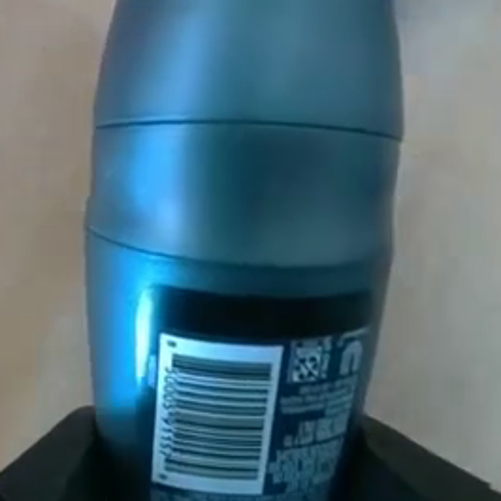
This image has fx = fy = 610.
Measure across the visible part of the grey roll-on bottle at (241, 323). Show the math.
Actual span ≈ 4.0 cm
Endpoints: (89, 323), (377, 323)
Span in the image = 377 − 89 = 288 px
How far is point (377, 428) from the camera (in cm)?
9.5
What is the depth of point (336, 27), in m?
0.069
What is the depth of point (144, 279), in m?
0.077
